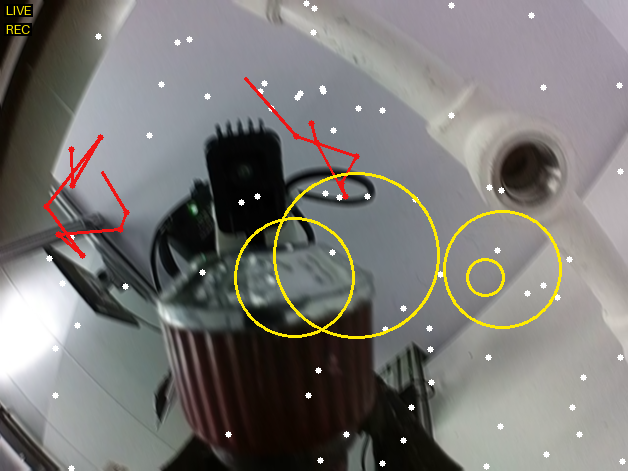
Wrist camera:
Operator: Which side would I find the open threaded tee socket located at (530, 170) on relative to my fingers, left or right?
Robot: right
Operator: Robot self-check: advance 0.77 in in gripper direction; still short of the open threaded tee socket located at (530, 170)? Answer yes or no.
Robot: yes
